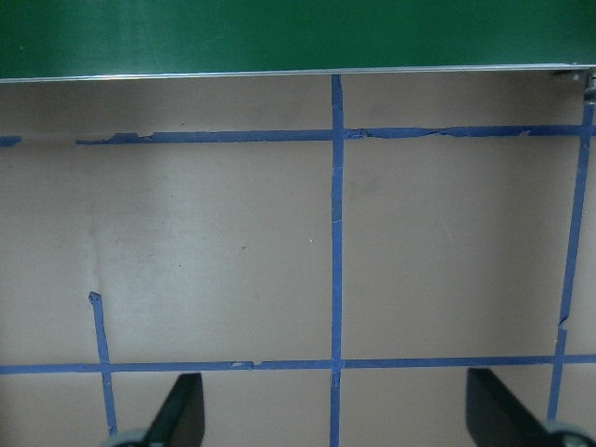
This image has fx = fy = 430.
**Question:** Estimate the distance from the camera to pixel (204,265).
**Answer:** 17.3 inches

**Question:** Find the distance between pixel (204,265) and pixel (446,164).
**Answer:** 10.3 inches

**Question:** Give me the range from the camera to pixel (547,142).
**Answer:** 16.4 inches

